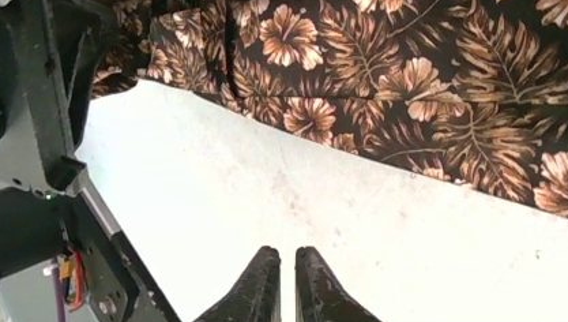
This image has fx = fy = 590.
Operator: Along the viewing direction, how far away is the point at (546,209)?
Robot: 15.4 cm.
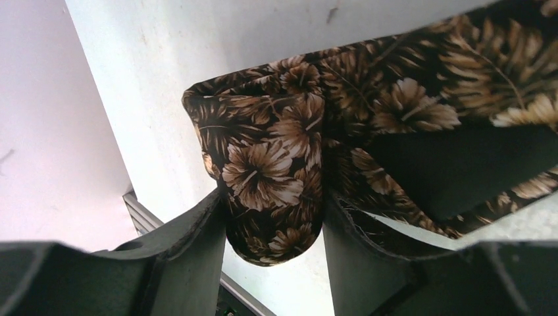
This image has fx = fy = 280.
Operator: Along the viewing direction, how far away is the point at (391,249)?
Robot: 6.9 cm.
